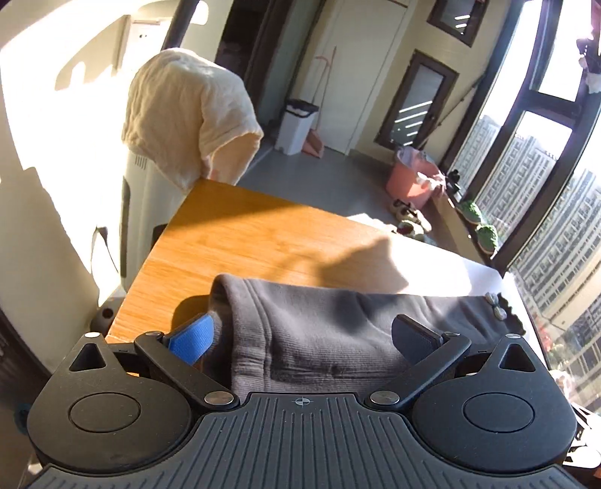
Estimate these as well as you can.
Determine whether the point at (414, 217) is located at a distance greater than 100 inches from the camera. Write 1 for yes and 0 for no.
0
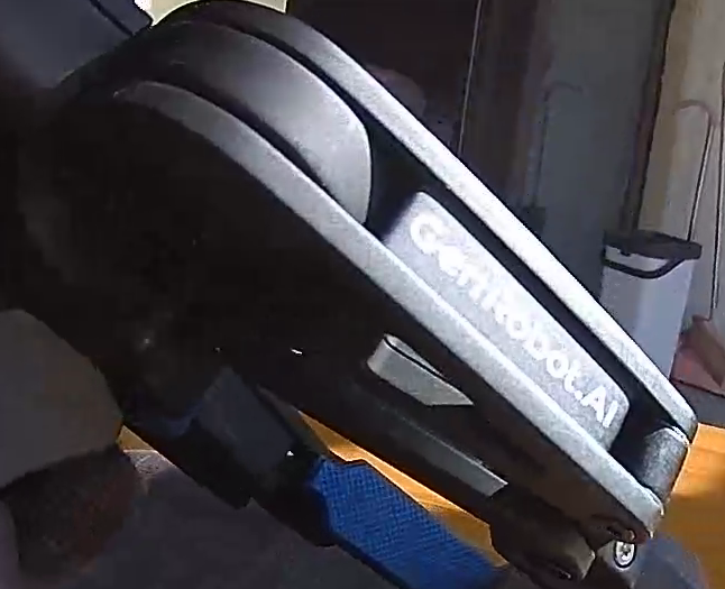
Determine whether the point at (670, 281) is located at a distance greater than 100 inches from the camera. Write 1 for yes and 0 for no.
0
